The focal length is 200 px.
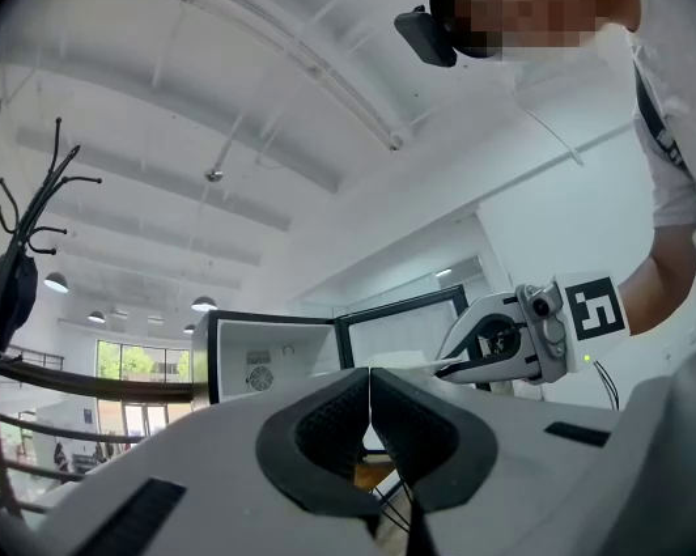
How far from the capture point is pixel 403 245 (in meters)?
2.599

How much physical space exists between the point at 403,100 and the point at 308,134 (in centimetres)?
136.9

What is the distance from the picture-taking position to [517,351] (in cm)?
15.0

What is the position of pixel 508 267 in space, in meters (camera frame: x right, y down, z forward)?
(1.546, -0.097, 1.562)

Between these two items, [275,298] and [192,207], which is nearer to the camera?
[192,207]

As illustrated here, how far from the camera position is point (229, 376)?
0.593 metres

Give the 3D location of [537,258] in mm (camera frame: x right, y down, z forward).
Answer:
(1750, -178, 1367)

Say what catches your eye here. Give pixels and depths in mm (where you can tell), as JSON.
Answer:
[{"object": "fridge", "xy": [268, 352], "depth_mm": 731}, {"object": "plate", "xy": [403, 361]}]

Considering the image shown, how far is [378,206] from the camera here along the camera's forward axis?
8.759ft

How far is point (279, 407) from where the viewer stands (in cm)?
6.6

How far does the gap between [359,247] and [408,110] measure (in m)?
2.068

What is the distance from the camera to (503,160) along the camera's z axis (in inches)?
59.86

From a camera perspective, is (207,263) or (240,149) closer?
(240,149)

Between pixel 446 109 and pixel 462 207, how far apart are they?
1553 millimetres

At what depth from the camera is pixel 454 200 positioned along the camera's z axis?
191.3 cm

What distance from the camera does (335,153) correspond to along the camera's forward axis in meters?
2.744

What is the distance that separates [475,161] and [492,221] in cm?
73.4

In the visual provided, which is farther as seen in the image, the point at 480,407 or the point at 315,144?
the point at 315,144
